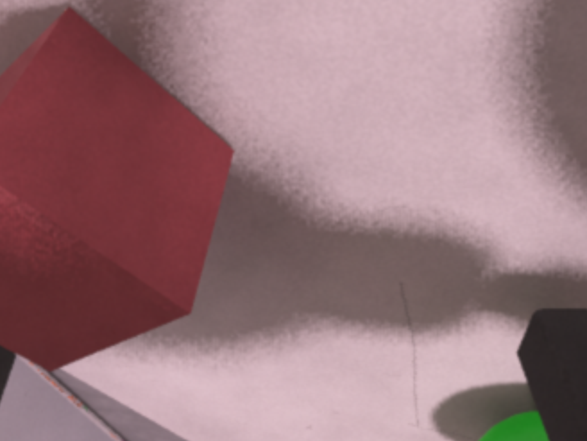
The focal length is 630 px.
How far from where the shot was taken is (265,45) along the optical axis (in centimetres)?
8.6

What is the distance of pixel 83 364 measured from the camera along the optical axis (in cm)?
16.8

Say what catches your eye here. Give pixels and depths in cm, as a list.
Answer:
- block (59, 205): 7.1 cm

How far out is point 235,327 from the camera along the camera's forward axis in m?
0.144

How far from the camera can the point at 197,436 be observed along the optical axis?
196mm

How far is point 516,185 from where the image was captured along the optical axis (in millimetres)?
100

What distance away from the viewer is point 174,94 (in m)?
0.094
